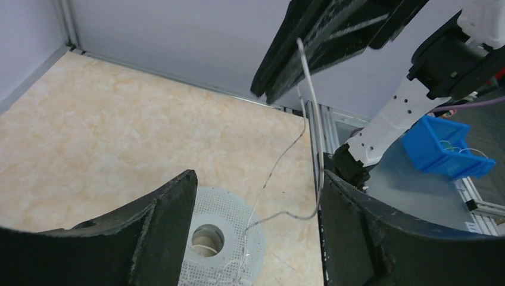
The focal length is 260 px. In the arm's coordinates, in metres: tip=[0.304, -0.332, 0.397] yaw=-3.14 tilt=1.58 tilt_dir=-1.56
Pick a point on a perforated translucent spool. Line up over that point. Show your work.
Perforated translucent spool: pixel (214, 238)
Going straight down, the gripper lands: below the picture
Offset right in the picture ≈ 0.007 m
Offset up in the picture ≈ 0.090 m
Picture right, in the arm's axes = (cos(yaw), sin(yaw)) = (cos(-3.14), sin(-3.14)) = (-1.000, -0.002)
Picture up, in the arm's axes = (-sin(yaw), cos(yaw)) = (0.002, -1.000)
Move = offset right * picture right + offset up * picture up = 0.007 * (-1.000, -0.002) + 0.090 * (0.002, -1.000) = (-0.007, -0.090) m
Target = tip + move = (0.304, -0.332) + (-0.007, -0.090) = (0.297, -0.422) m
Distance to move = sqrt((-0.007)^2 + (-0.090)^2) = 0.090 m
Lined up already (within 0.02 m)? 0.090 >= 0.02, so no
